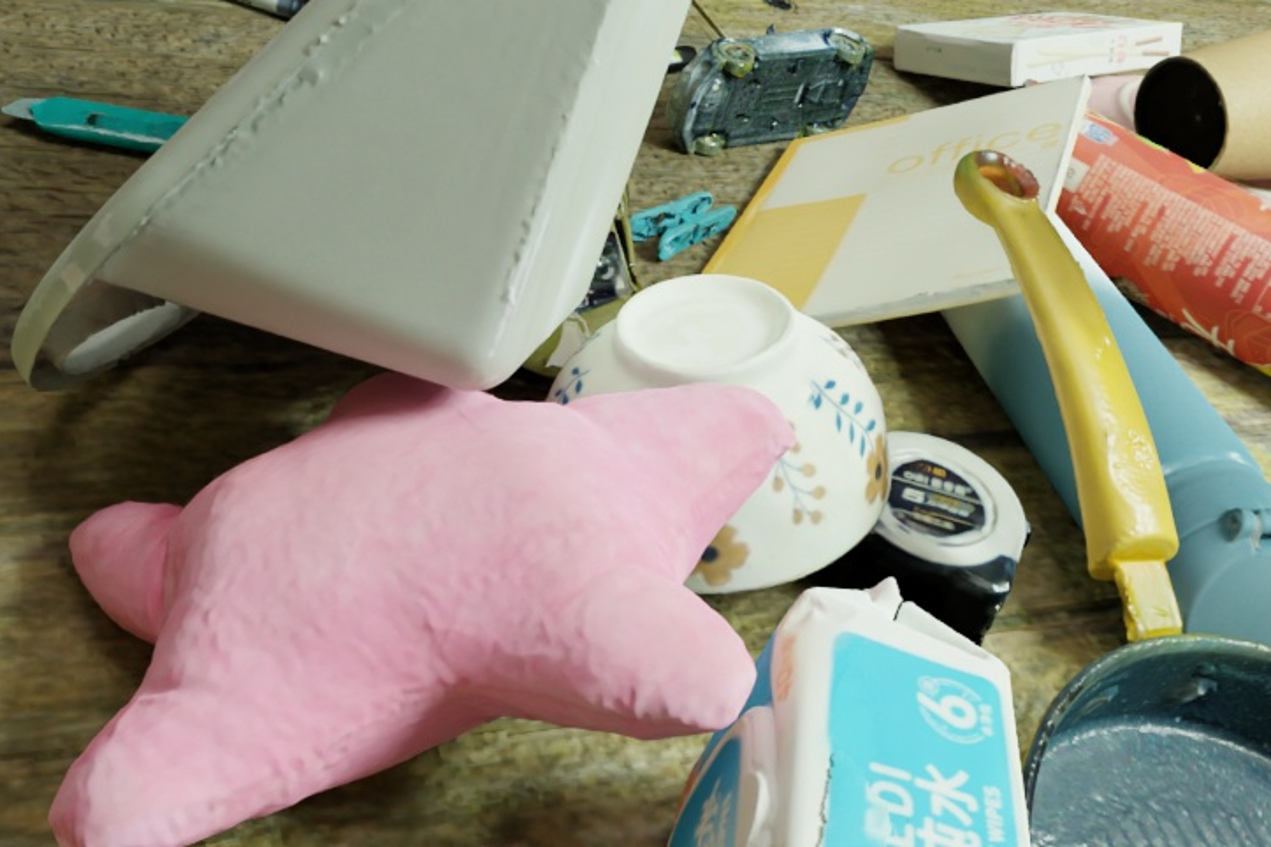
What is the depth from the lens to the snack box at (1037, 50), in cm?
91.0
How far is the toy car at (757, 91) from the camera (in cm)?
76.3
